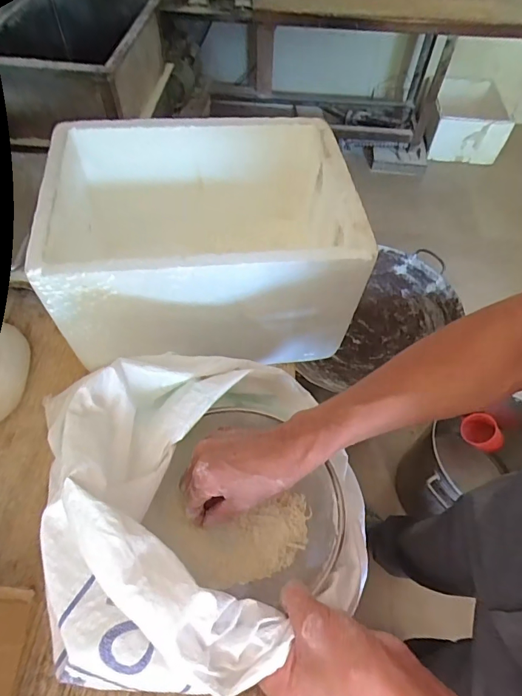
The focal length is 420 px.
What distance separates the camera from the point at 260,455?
0.392m

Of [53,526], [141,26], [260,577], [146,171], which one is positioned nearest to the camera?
[53,526]

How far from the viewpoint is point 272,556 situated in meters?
0.423

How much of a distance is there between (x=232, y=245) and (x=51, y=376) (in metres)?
0.457

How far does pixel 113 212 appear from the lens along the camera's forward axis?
81.9cm

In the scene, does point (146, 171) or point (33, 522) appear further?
point (146, 171)

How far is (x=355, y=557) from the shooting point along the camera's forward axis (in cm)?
38.7

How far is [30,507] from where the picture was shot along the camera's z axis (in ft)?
2.083

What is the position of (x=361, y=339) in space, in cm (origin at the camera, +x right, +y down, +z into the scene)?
(32.6, -2.7, 136.1)

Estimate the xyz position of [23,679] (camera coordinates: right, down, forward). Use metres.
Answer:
(-0.292, 0.407, 0.515)

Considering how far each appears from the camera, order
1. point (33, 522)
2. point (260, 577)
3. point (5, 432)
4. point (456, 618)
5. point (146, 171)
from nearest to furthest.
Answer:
1. point (260, 577)
2. point (33, 522)
3. point (5, 432)
4. point (146, 171)
5. point (456, 618)

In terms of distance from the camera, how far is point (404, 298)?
1.359 metres

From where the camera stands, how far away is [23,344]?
2.521 ft

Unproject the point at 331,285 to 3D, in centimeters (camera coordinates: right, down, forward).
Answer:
(10.0, -8.8, 59.5)

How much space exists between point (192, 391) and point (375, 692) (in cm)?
28.7

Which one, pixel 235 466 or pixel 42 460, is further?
pixel 42 460

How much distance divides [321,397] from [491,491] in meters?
0.490

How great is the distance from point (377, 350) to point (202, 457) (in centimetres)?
102.9

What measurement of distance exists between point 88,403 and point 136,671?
21.5cm

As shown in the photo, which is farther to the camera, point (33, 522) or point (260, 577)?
point (33, 522)

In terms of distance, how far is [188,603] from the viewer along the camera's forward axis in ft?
0.944

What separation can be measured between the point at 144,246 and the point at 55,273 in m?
0.374

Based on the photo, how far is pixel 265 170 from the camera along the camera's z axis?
0.819 metres
